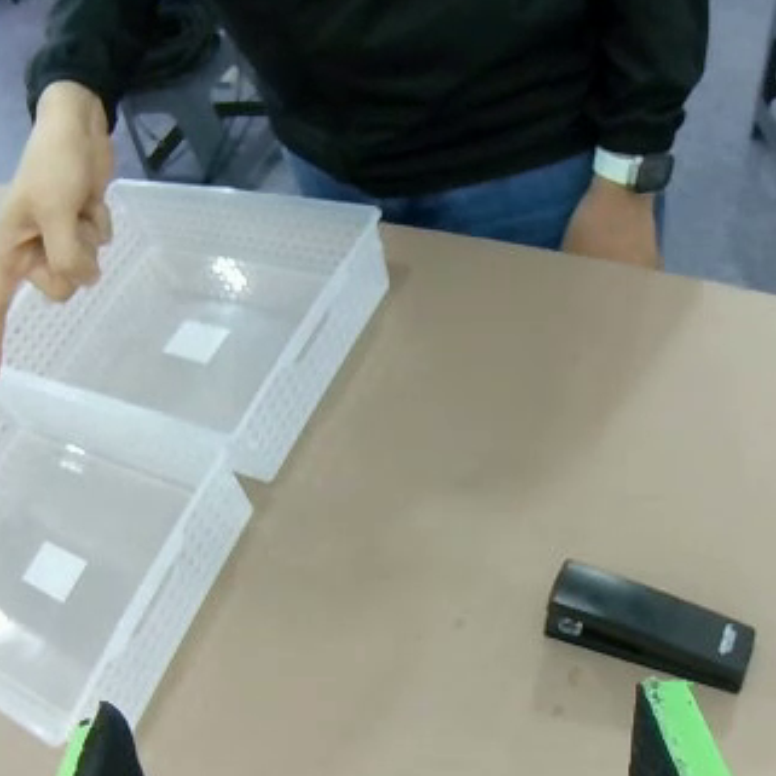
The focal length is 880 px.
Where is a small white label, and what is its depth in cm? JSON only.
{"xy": [56, 566], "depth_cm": 60.2}
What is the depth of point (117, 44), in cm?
48.9
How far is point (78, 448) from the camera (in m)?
0.653
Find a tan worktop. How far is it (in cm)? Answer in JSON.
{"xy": [421, 513], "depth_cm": 56.5}
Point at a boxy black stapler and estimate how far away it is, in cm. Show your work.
Pixel: (649, 627)
Opposite edges: (549, 595), (749, 659)
Size in the image = √((749 - 549)² + (659 - 595)²) = 210 px
True size ≈ 11.3 cm
Distance from the camera = focal length · true size / size in the image = 880 · 11.3 / 210 = 47.4 cm
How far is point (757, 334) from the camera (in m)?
0.584
